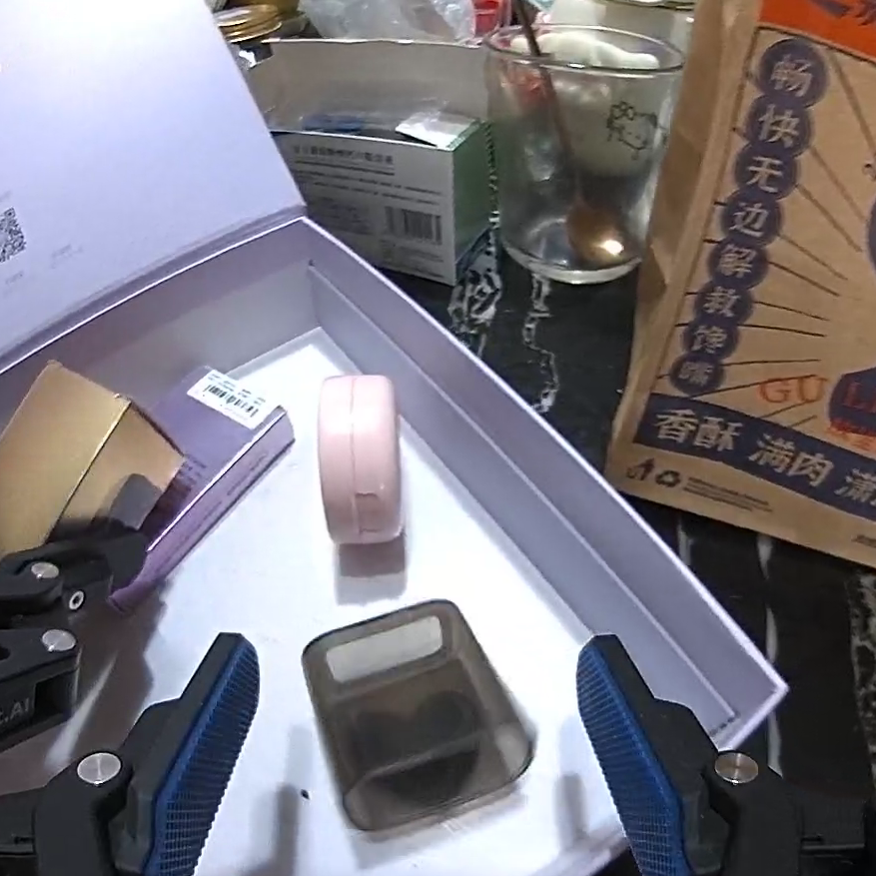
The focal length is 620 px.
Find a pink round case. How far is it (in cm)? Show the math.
Location: (361, 471)
Edges: (355, 376), (362, 544)
Span in the image = √((362 − 355)² + (544 − 376)²) = 168 px
Actual span ≈ 4.7 cm
Distance = focal length × actual span ÷ span in the image = 620 × 4.7 ÷ 168 = 17.3 cm
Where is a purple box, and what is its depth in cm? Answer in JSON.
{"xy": [228, 432], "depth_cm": 20.5}
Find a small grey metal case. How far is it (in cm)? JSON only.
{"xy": [422, 729], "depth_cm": 13.2}
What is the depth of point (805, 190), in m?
0.10
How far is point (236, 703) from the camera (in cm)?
10.3
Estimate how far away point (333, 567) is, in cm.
19.0
